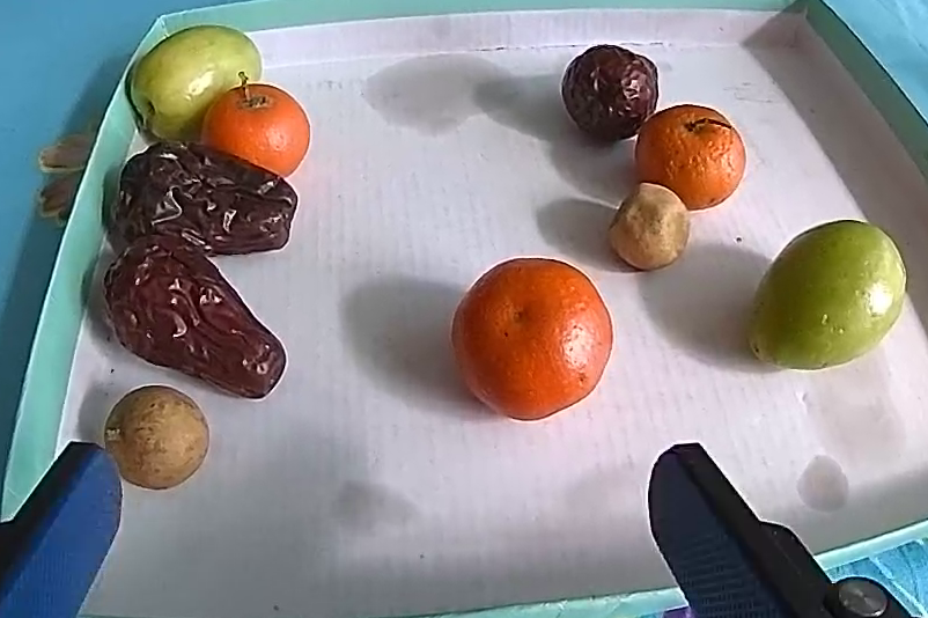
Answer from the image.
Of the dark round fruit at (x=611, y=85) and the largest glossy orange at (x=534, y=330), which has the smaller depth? The largest glossy orange.
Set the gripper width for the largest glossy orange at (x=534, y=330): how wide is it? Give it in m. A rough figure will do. 0.04 meters.
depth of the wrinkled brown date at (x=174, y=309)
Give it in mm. 176 millimeters.
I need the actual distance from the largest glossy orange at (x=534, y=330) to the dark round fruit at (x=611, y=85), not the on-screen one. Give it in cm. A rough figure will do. 11 centimeters.
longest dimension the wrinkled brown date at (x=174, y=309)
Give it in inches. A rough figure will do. 2 inches.
